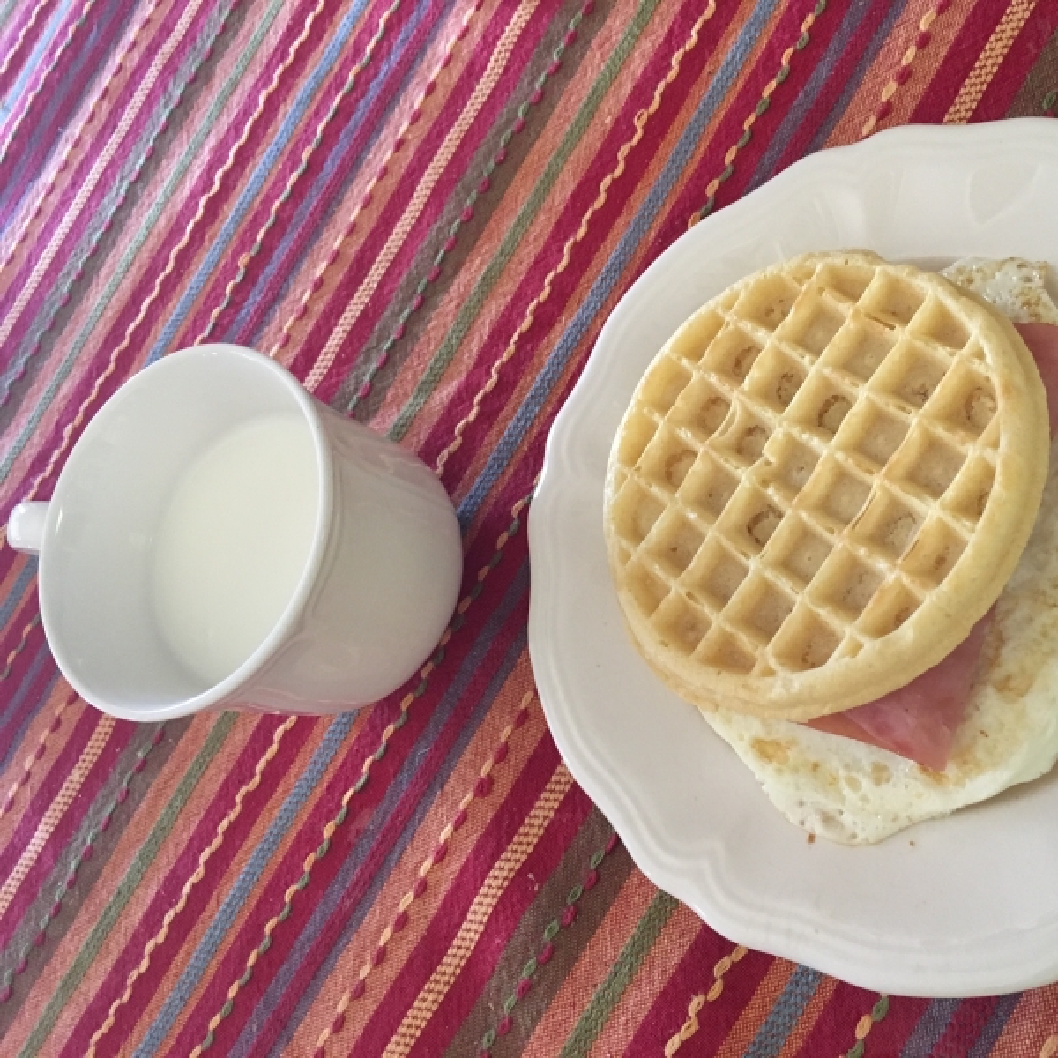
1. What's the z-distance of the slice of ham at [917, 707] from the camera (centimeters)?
31.4 cm
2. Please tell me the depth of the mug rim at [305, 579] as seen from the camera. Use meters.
0.323 m
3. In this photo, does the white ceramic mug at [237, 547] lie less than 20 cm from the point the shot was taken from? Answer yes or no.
No
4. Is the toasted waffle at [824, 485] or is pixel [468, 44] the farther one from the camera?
Pixel [468, 44]
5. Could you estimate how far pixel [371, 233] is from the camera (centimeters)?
41.3 cm
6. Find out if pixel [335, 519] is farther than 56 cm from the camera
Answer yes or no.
No
